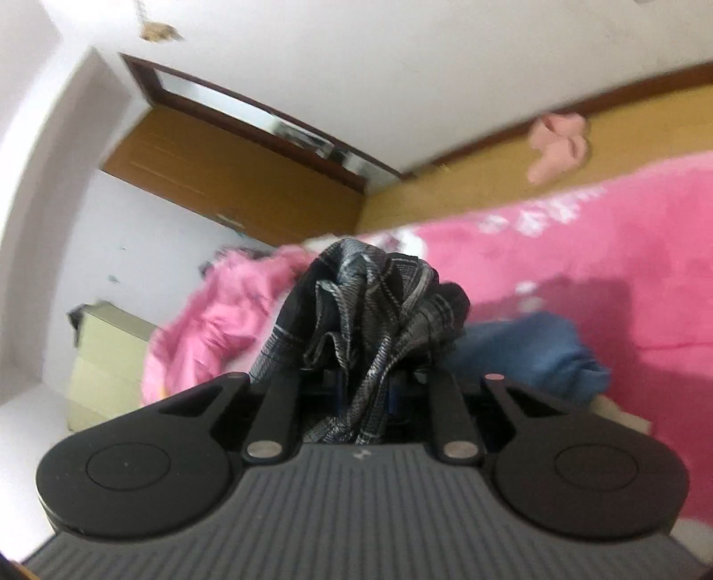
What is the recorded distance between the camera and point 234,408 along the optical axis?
2.78 inches

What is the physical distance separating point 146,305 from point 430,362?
2754 mm

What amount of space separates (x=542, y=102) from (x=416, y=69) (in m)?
0.454

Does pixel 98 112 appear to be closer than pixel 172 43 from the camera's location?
No

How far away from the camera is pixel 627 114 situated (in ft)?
2.243

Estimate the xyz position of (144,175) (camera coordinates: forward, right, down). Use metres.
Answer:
(1.904, -1.546, -0.714)

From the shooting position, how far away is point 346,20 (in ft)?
2.839

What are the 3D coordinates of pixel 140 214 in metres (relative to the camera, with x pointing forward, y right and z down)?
(2.169, -1.754, -0.491)

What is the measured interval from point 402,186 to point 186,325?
157.0 centimetres

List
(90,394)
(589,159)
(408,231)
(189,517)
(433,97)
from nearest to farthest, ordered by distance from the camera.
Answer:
(189,517) < (408,231) < (589,159) < (433,97) < (90,394)

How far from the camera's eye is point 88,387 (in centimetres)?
168.8

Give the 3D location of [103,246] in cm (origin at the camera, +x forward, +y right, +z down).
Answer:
(206.3, -208.3, -24.6)

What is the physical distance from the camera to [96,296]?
2.053 metres

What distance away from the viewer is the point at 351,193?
2.636 m

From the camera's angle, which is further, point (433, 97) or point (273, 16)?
point (433, 97)

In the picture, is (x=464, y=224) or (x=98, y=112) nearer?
(x=464, y=224)

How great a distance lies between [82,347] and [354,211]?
7.639 ft

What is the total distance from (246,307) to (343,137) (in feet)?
4.207

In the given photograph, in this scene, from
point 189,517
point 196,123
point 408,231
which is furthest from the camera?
point 196,123

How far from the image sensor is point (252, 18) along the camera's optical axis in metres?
0.933

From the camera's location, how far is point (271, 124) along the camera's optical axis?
2542 mm

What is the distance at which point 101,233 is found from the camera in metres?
2.051

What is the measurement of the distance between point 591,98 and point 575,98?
56mm
